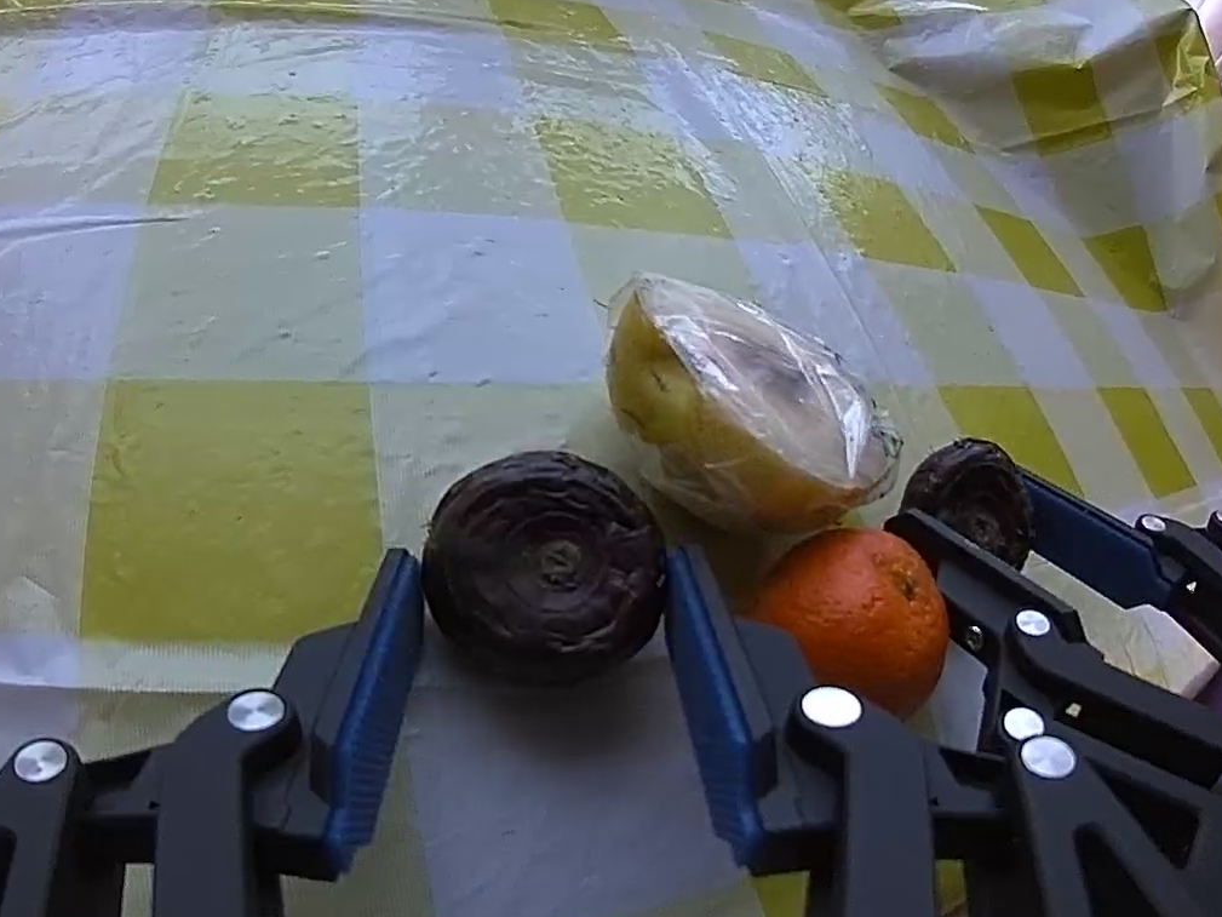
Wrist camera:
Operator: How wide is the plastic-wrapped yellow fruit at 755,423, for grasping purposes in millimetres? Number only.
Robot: 59
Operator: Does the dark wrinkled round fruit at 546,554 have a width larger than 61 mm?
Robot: nope
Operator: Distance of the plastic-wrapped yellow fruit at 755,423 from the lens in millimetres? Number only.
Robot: 126
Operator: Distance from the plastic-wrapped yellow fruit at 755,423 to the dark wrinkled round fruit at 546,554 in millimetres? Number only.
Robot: 42
